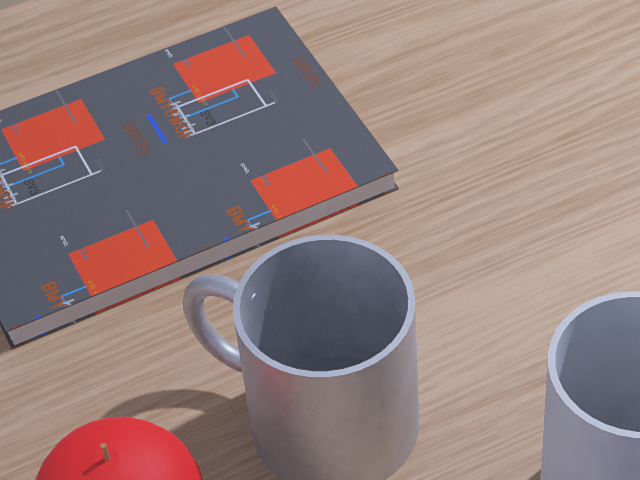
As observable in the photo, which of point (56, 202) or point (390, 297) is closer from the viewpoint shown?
point (390, 297)

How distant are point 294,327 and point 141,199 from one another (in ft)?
0.440

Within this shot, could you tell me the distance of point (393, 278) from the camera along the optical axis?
0.777 metres

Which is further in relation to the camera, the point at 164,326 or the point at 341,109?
the point at 341,109

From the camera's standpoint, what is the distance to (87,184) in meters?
0.919

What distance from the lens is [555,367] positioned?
0.710 metres

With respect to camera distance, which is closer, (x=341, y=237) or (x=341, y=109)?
(x=341, y=237)

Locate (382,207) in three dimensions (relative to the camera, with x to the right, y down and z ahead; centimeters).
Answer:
(3.3, -1.7, 91.5)

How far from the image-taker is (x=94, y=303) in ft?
2.871

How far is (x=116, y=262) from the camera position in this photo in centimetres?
88.1

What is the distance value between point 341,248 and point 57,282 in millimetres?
169

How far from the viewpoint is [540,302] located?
0.867 meters

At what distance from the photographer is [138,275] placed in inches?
34.44

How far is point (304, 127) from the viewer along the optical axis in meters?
0.936

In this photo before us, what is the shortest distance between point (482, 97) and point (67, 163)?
9.10 inches

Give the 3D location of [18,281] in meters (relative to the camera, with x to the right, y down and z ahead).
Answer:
(-0.152, 0.021, 0.877)

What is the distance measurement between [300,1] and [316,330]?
269mm
